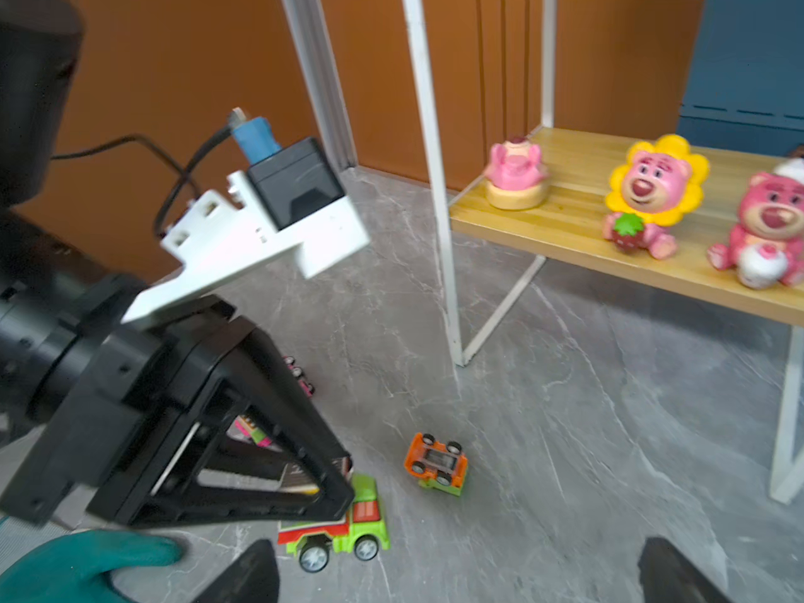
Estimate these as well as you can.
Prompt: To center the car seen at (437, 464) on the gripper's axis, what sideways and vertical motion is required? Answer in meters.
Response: 0.013 m to the left, 0.163 m down.

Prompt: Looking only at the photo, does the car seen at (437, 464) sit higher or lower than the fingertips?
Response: Higher.

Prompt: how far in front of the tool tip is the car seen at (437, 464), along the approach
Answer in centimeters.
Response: 19.1 cm.

